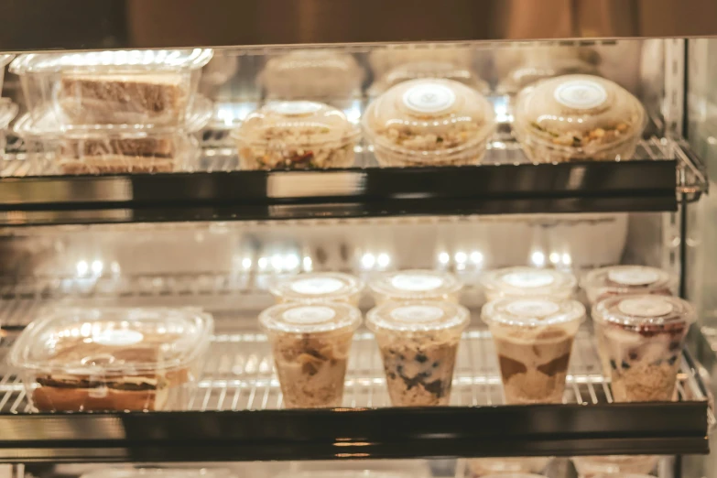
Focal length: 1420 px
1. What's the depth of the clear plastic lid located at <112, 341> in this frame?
1.38m
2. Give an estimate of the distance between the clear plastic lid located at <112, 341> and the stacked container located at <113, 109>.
0.23m
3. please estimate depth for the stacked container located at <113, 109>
1.30m
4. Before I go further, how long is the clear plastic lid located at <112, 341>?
0.19m
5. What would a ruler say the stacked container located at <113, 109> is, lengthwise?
0.17m
